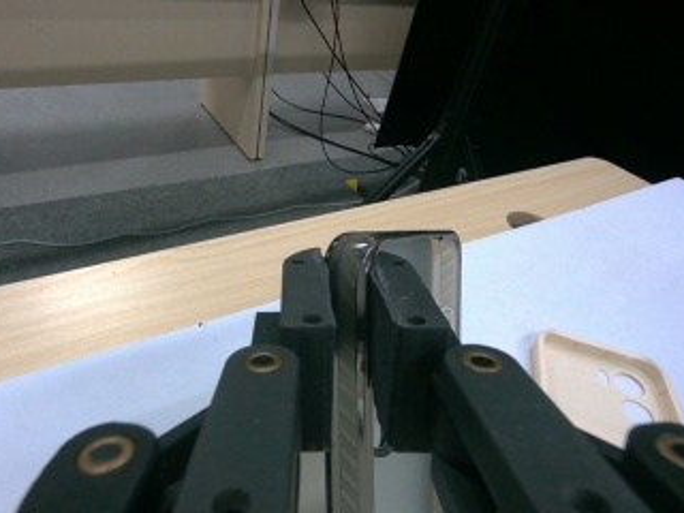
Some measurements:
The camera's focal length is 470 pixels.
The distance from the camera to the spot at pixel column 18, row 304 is 29.0 centimetres.
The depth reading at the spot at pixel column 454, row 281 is 12.0 centimetres.
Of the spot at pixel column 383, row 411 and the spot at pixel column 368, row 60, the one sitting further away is the spot at pixel column 368, row 60.
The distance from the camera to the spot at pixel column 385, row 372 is 8.4 centimetres.
